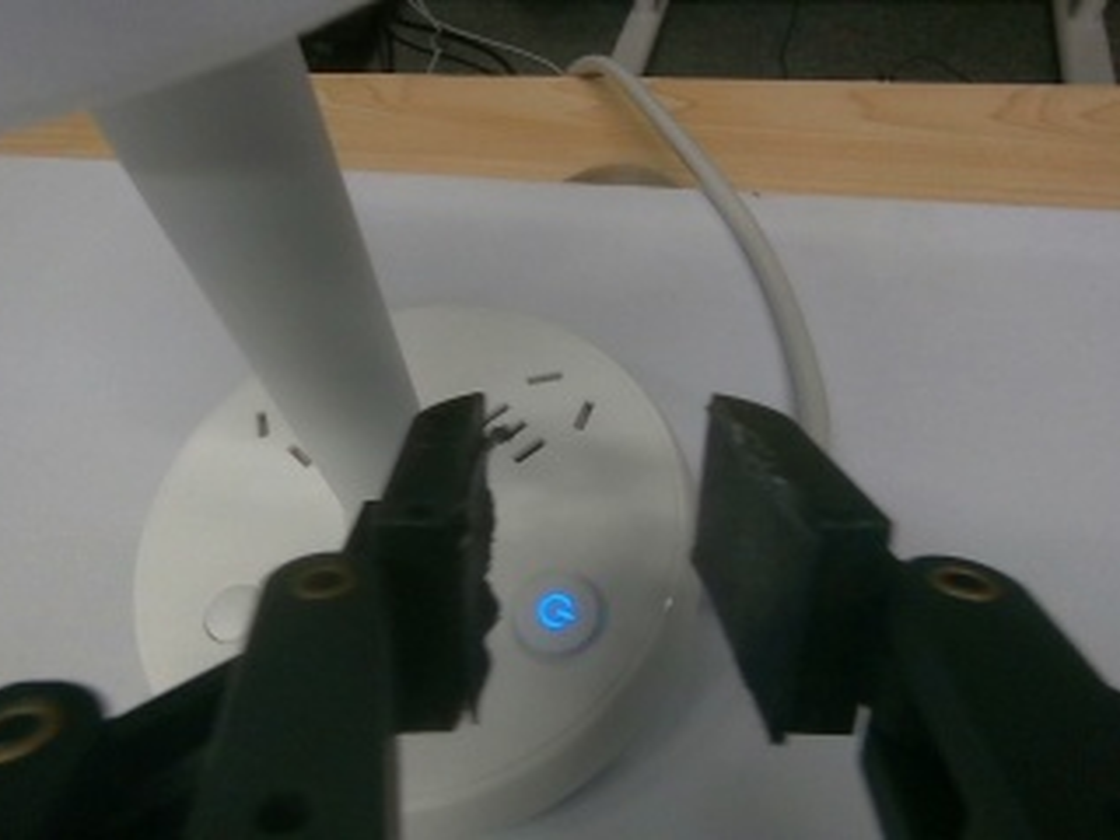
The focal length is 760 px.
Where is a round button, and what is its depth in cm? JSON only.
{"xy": [561, 603], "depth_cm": 13.9}
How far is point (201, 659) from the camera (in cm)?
14.3
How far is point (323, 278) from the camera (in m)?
0.098
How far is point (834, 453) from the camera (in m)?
0.185
